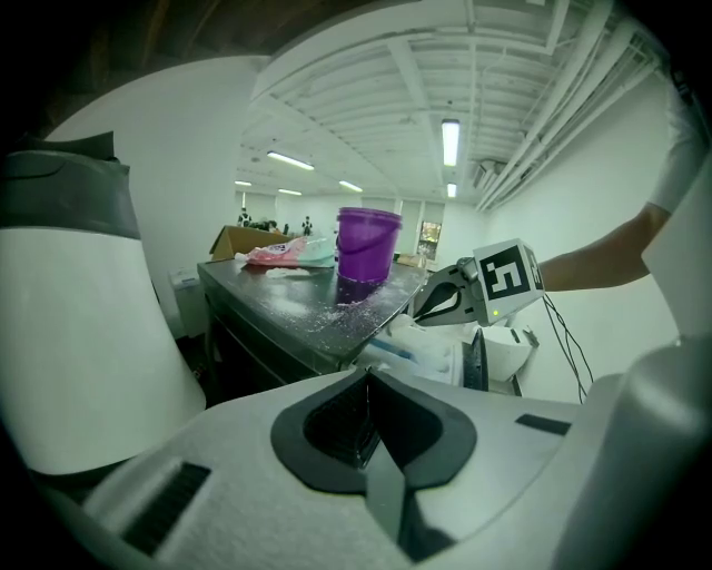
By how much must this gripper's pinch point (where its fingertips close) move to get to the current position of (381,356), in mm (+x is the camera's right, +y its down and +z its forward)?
(22, 56, 134)

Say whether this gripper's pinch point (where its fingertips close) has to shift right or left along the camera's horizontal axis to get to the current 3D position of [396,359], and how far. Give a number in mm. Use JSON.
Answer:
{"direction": "right", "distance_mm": 45}

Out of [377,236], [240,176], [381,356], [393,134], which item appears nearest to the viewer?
[381,356]

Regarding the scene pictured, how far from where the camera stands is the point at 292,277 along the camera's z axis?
0.36m

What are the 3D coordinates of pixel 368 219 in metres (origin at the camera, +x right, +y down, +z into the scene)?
(0.015, -0.138, 0.340)

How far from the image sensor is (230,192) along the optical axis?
3.625 ft

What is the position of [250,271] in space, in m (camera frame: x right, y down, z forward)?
(-0.269, -0.035, 0.366)

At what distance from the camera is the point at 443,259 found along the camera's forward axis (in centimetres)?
475.6

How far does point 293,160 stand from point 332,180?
1.99 m

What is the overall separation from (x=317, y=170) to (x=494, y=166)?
434.1cm

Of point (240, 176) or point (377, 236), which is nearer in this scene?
point (377, 236)

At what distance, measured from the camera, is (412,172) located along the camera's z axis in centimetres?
362.6

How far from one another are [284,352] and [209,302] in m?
0.34

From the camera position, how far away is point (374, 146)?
2693 mm

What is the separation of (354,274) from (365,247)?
6.9 centimetres

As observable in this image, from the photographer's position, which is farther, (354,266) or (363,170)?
(363,170)

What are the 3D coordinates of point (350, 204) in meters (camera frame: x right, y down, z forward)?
(-0.320, -2.458, 4.790)

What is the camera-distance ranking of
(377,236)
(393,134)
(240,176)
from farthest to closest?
(240,176)
(393,134)
(377,236)

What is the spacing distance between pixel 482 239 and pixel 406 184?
2.82 m

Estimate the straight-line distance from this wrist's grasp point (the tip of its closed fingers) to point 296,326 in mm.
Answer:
122

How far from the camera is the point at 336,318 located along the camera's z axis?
22.5 cm

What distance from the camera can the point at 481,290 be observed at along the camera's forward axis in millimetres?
195

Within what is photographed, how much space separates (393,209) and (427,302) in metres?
5.51

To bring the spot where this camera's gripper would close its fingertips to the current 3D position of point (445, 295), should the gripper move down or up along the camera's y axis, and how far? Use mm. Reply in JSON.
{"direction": "up", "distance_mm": 36}

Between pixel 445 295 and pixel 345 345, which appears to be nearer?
pixel 345 345

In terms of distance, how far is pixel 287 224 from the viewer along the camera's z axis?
16.673ft

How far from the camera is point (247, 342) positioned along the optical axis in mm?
257
